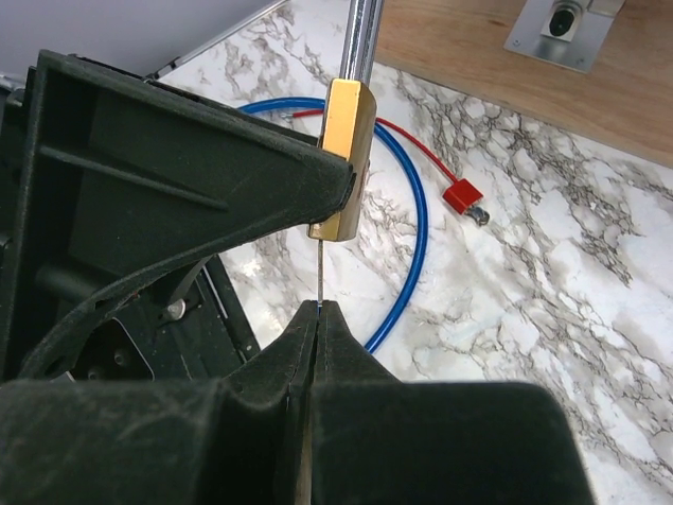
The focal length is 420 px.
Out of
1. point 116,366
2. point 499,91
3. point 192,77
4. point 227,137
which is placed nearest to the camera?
point 227,137

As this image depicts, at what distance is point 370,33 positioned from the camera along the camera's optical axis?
0.116m

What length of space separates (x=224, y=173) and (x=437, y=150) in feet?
1.383

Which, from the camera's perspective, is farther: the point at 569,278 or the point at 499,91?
the point at 499,91

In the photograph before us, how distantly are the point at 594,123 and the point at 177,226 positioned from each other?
1.608ft

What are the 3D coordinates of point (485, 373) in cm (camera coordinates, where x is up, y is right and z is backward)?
(-12.5, 15.4, -42.7)

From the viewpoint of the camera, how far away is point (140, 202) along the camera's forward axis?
120 millimetres

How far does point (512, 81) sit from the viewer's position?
0.486 m

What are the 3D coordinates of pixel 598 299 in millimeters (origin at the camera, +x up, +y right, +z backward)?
(-49, 270, -423)

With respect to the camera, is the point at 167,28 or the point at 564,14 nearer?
the point at 564,14

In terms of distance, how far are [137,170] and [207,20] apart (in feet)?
1.999

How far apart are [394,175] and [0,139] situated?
41.8 centimetres

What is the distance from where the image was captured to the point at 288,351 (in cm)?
9.5

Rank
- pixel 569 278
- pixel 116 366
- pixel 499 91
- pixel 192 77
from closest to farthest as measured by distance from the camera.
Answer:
1. pixel 116 366
2. pixel 569 278
3. pixel 499 91
4. pixel 192 77

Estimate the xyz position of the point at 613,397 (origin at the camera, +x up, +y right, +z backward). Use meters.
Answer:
(-0.141, 0.270, -0.399)

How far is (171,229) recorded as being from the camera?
121 millimetres

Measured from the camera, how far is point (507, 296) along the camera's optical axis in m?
0.441

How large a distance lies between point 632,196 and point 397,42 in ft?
1.076

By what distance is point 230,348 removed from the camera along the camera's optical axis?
48.7cm

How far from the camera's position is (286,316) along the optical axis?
48.2 cm

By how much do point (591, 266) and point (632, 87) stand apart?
0.208 m

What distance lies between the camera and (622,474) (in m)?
0.383

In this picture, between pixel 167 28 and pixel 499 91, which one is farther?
pixel 167 28
